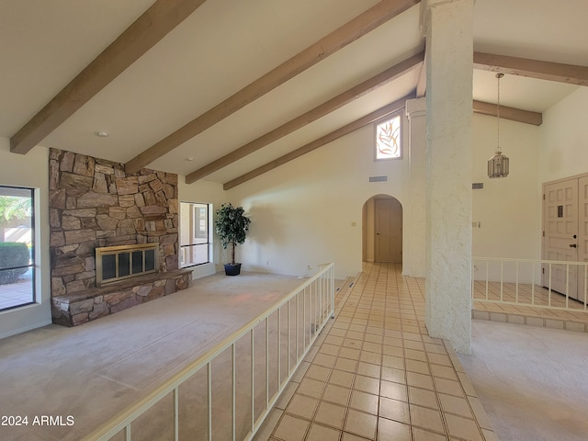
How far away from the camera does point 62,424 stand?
1.95 meters

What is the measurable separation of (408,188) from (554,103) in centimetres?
270

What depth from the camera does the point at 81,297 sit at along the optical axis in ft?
12.2

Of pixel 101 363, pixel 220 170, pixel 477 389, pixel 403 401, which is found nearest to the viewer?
pixel 403 401

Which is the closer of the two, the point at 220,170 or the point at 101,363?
the point at 101,363

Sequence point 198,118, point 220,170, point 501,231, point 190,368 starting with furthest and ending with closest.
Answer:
point 220,170 > point 501,231 > point 198,118 > point 190,368

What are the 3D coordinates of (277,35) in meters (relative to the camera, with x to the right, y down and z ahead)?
(-0.18, -2.10, 2.80)

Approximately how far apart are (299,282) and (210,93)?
4.47m

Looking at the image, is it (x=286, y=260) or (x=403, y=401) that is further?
(x=286, y=260)

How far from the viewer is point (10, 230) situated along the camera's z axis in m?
3.49

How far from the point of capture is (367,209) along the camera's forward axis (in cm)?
769

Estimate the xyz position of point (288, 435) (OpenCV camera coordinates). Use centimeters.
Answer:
(-3, 132, 151)

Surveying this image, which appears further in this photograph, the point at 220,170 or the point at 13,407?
the point at 220,170

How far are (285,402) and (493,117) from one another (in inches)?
246

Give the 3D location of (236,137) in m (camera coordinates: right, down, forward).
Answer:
(-1.12, -1.63, 4.82)

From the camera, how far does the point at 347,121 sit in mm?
5824

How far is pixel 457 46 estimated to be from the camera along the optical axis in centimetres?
253

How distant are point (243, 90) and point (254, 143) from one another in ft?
5.74

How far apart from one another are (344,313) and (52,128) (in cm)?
433

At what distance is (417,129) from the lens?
5.29 meters

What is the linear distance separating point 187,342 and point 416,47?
5.31 meters

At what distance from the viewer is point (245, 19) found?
99.0 inches

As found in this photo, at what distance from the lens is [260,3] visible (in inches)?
93.7
